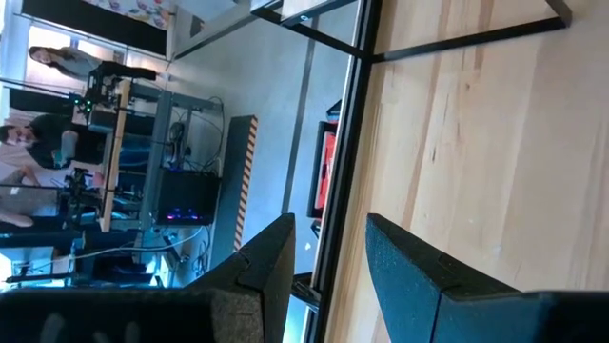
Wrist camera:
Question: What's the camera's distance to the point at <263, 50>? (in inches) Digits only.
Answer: 101

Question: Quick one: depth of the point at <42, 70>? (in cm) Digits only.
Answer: 346

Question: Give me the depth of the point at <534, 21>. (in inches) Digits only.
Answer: 10

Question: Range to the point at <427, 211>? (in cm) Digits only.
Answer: 32

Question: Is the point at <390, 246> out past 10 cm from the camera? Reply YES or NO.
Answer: NO

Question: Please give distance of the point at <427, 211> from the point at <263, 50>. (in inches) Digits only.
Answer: 100

